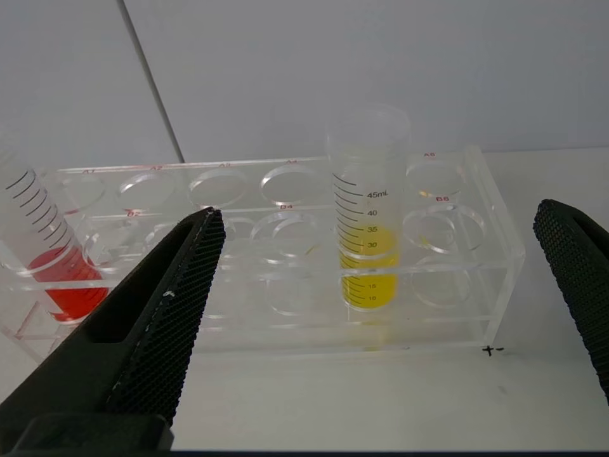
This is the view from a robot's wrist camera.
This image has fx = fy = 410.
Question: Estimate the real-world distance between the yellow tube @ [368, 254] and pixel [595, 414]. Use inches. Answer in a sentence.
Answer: The distance separating the yellow tube @ [368, 254] and pixel [595, 414] is roughly 5.2 in.

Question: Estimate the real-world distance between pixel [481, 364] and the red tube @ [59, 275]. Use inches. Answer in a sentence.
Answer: The distance separating pixel [481, 364] and the red tube @ [59, 275] is roughly 8.1 in.

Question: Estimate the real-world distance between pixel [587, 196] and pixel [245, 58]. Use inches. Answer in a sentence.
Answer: The distance separating pixel [587, 196] and pixel [245, 58] is roughly 10.4 in.

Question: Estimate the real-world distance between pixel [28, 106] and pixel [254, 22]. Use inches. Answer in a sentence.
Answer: The distance separating pixel [28, 106] and pixel [254, 22] is roughly 7.2 in.

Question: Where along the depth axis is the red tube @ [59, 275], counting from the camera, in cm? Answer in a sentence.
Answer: Seen from the camera, the red tube @ [59, 275] lies at a depth of 19.7 cm.

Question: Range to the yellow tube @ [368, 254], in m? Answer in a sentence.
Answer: Relative to the camera, the yellow tube @ [368, 254] sits at a depth of 0.169 m.

